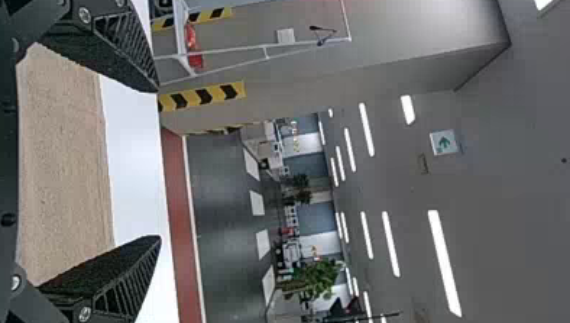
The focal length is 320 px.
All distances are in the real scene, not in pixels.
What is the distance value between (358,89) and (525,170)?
4.424ft

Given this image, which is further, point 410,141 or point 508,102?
point 410,141

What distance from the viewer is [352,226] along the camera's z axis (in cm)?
876.0

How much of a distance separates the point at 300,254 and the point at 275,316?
3088mm

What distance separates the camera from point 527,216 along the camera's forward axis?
2318 mm

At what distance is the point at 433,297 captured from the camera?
4.451 meters

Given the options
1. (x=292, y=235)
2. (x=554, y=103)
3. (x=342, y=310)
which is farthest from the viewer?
(x=292, y=235)

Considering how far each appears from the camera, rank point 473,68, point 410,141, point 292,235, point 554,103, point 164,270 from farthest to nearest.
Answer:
1. point 292,235
2. point 410,141
3. point 473,68
4. point 554,103
5. point 164,270

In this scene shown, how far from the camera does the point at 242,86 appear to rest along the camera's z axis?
2.274 metres

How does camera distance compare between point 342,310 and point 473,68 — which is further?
point 342,310

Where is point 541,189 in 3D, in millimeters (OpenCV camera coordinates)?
(1745, 187, 2139)

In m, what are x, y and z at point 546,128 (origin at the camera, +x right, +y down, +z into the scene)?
(1.672, -0.213, 2.016)

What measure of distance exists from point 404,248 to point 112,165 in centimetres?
567.5

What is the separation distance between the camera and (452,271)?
12.093 ft

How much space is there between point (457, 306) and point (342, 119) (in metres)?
5.596

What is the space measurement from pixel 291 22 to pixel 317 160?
7681mm

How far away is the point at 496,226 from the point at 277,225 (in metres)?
7.519

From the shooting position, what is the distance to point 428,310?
15.415 ft

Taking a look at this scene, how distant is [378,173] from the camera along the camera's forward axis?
247.21 inches

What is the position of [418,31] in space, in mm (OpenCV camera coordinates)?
(952, -928, 2238)

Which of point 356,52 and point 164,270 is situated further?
point 356,52

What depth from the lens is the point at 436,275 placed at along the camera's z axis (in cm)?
424.4

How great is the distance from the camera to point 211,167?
4107 mm
